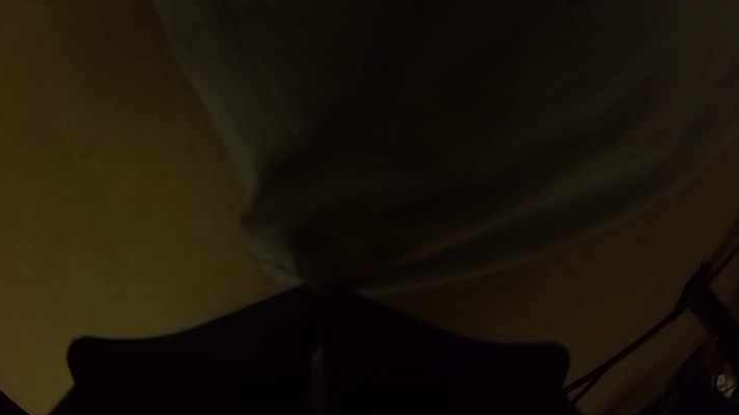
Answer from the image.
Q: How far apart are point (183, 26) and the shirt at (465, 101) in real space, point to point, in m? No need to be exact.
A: 0.08
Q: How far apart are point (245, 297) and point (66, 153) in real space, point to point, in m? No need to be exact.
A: 0.08
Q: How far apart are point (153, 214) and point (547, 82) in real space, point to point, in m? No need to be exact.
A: 0.13
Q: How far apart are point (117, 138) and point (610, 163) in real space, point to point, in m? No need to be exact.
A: 0.17
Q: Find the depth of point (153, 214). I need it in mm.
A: 99
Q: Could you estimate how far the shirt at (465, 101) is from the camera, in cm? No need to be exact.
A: 9
